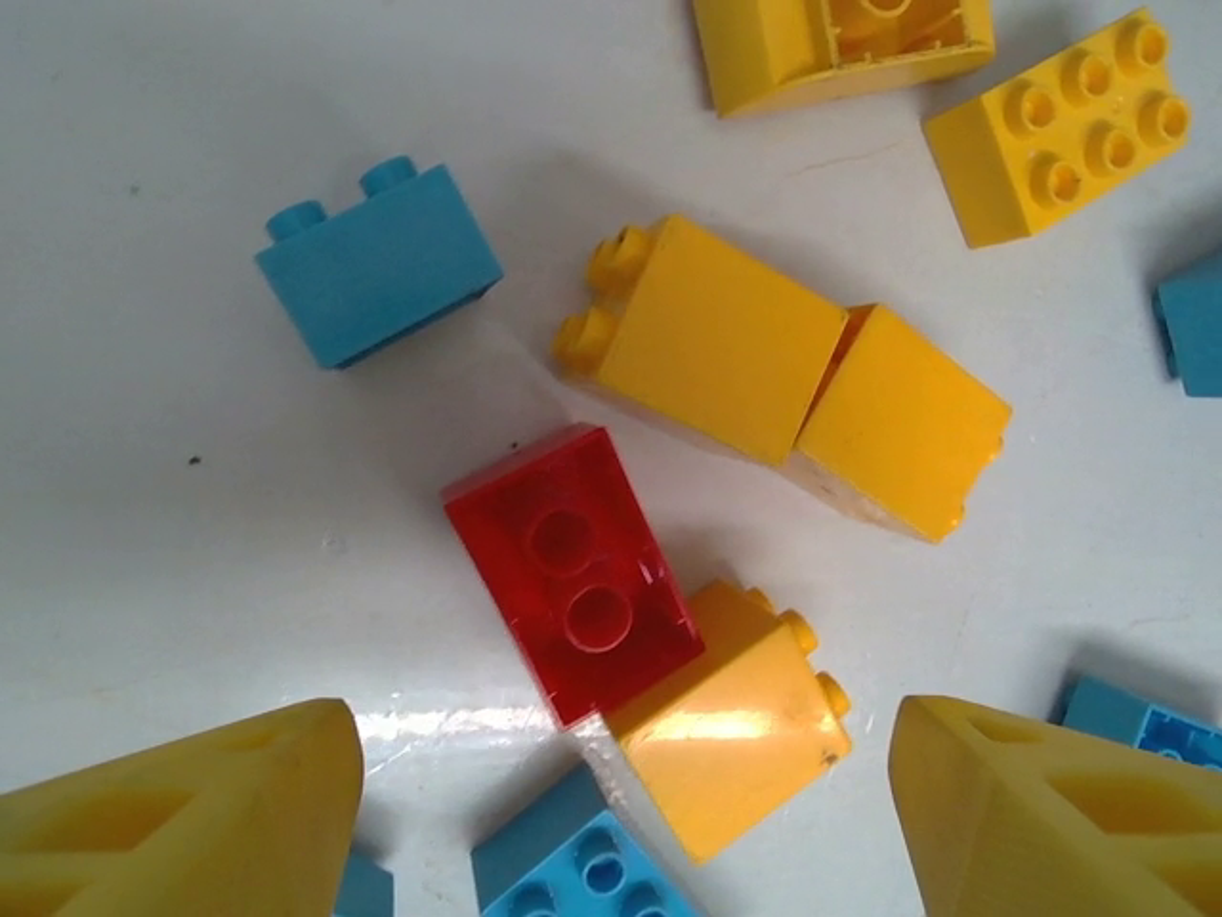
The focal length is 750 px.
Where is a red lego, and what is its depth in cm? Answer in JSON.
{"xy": [554, 530], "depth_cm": 13.5}
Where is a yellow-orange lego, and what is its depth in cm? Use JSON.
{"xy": [774, 52], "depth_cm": 13.9}
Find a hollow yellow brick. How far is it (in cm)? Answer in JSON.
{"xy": [694, 333], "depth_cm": 12.8}
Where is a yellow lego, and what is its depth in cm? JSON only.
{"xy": [1058, 134], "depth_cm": 15.8}
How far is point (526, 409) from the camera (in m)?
0.153
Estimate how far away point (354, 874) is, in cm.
14.3
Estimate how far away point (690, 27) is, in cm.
15.4
